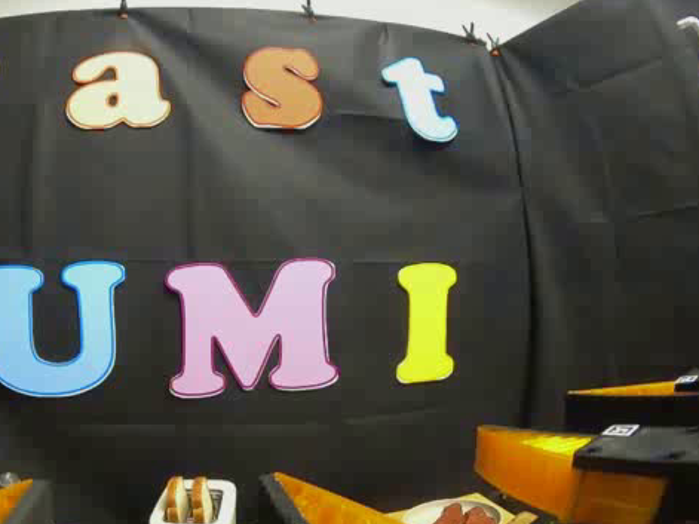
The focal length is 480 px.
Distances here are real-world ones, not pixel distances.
The straight-line distance between the spot at pixel column 92, row 37 and the spot at pixel column 312, row 43 is 22 inches.
The straight-line distance between the spot at pixel column 520, row 302 and the spot at pixel column 166, row 83 is 43 inches.
The straight-line distance between the spot at pixel column 425, row 184 and the spot at pixel column 284, row 143 is 14 inches.
Along the camera's viewing axis, the spot at pixel column 520, row 302 is 49 inches out.
The spot at pixel column 425, row 184 sits 46 inches from the camera.
The camera sees the spot at pixel column 312, row 43 at a depth of 45 inches.
